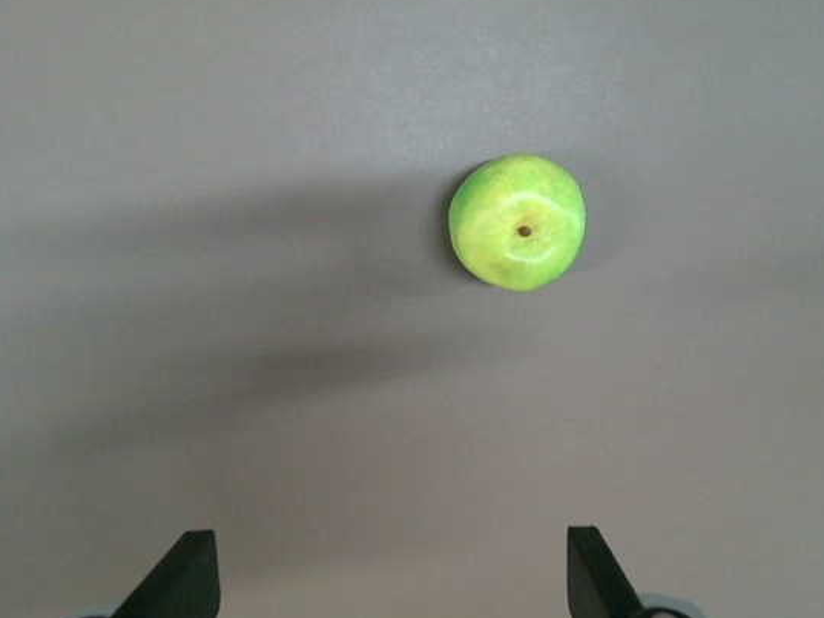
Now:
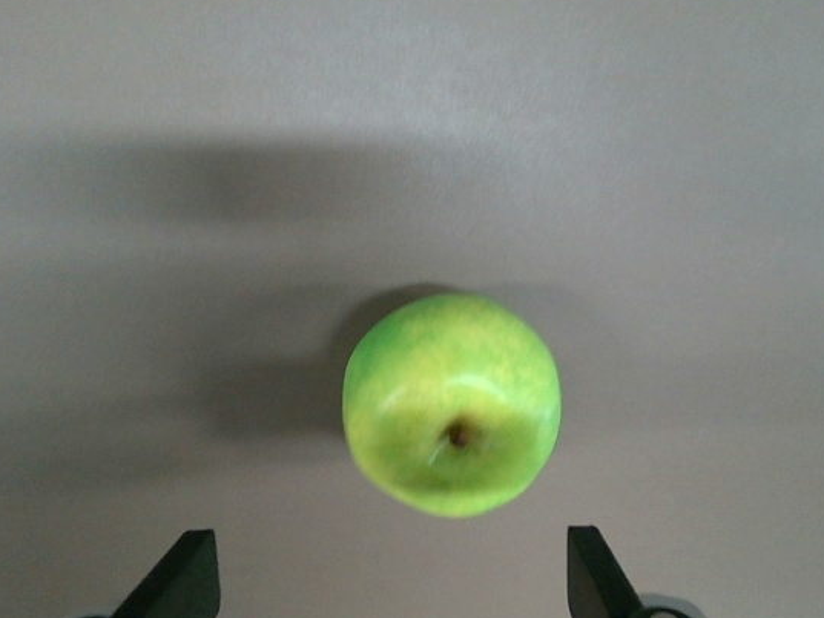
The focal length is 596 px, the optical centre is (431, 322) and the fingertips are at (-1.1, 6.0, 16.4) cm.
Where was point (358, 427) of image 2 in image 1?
[464, 234]
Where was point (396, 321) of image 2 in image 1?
[476, 173]
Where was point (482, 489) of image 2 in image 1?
[542, 263]
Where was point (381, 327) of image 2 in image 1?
[467, 180]
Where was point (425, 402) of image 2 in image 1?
[503, 208]
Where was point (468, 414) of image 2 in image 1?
[529, 214]
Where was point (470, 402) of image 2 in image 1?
[529, 206]
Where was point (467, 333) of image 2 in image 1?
[521, 166]
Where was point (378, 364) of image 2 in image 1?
[471, 194]
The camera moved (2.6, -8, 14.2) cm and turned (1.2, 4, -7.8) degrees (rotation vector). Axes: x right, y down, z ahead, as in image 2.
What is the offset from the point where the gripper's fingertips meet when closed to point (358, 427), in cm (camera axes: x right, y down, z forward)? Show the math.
Same point in image 1: (464, 234)
Lens distortion: small
With the camera's turn undone = (464, 234) rotated by (-1.2, -4, 7.8) degrees = (433, 249)
Parallax in y = 249 - 427 = -178 px
Pixels from centre = 249 - 322 = -73 px
Depth = (focal length * move down - pixels from centre * move ahead) / parallax = (596 * (-8) - (-73) * 14.2) / (-178) = (-4768 - (-1036.6)) / (-178) = -3731.4 / (-178) = 21.0 cm
Right of the camera = (x - centre x) * depth / focal length = (358 - 431) * 21.0 / 596 = -2.6 cm
Down from the camera = (y - centre y) * depth / focal length = (427 - 322) * 21.0 / 596 = 3.7 cm
From the fingertips = (right, down, depth) - fingertips = (-2.6, 3.7, 21.0) - (-1.1, 6.0, 16.4) = (-1.5, -2.3, 4.6) cm
If I closed now, would that point be between the fingertips? no
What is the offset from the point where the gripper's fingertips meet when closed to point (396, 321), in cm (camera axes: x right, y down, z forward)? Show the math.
Same point in image 1: (476, 173)
Lens distortion: small
With the camera's turn undone = (476, 173) rotated by (-1.2, -4, 7.8) degrees = (453, 191)
Parallax in y = 191 - 321 = -130 px
Pixels from centre = 191 - 322 = -131 px
Depth = (focal length * move down - pixels from centre * move ahead) / parallax = (596 * (-8) - (-131) * 14.2) / (-130) = (-4768 - (-1860.2)) / (-130) = -2907.8 / (-130) = 22.4 cm
Right of the camera = (x - centre x) * depth / focal length = (396 - 431) * 22.4 / 596 = -1.3 cm
Down from the camera = (y - centre y) * depth / focal length = (321 - 322) * 22.4 / 596 = 0.0 cm
From the fingertips = (right, down, depth) - fingertips = (-1.3, 0.0, 22.4) - (-1.1, 6.0, 16.4) = (-0.2, -6.0, 6.0) cm
If I closed now, would that point be between the fingertips? no
